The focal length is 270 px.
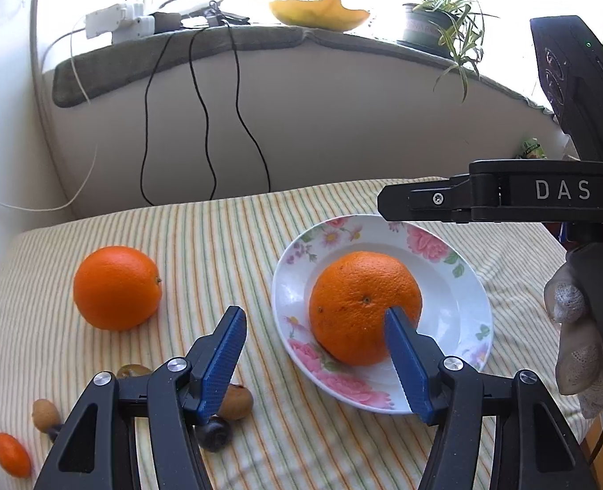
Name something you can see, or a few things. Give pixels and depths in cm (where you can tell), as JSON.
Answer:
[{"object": "potted plant", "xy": [435, 20], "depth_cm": 32.4}, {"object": "white floral plate", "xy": [461, 313], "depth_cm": 19.6}, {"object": "yellow bowl", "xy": [320, 12], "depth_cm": 30.8}, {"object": "power strip", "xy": [116, 22]}, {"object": "orange", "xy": [364, 307], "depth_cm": 14.9}, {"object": "kumquat", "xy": [12, 454]}]

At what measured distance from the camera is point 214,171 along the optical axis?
0.441m

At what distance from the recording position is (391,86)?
16.61 inches

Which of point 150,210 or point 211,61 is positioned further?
point 211,61

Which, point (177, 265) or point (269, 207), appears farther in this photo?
point (269, 207)

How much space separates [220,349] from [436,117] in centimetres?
60.3

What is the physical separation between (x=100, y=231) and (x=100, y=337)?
5.35 inches

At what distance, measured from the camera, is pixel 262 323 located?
0.202m

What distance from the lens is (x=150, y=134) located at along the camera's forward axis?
35.3 cm

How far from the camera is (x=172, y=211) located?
0.280 m

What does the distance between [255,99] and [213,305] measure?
0.326 metres

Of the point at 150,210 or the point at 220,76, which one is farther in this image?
the point at 220,76

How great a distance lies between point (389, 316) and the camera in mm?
105

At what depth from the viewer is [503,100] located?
0.484 metres

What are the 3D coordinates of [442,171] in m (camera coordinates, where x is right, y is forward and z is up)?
(0.357, 0.606, 0.187)

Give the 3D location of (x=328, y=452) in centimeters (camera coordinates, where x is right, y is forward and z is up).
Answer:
(1.5, 13.4, -13.0)

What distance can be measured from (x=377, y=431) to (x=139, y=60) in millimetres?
505

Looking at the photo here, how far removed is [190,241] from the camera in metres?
0.254
